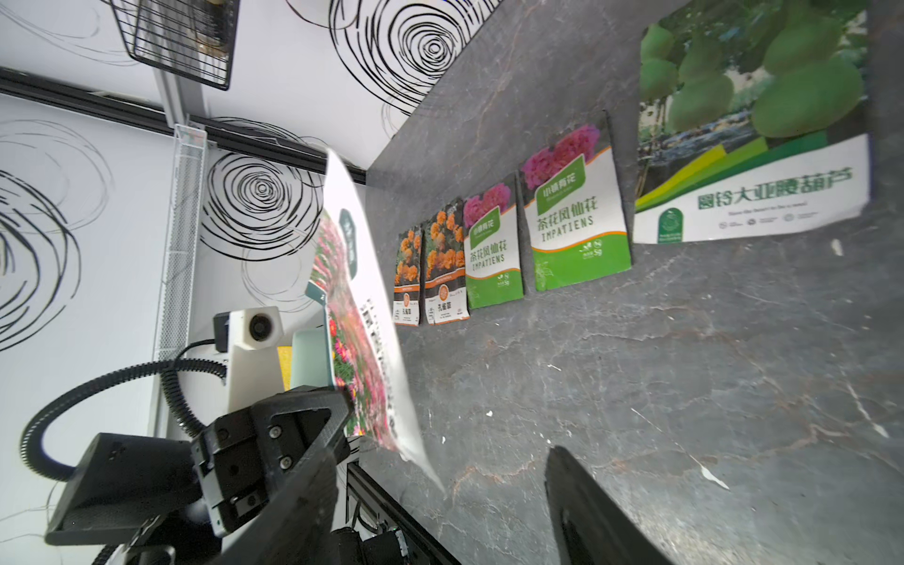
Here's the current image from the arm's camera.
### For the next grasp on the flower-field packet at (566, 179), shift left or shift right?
Right.

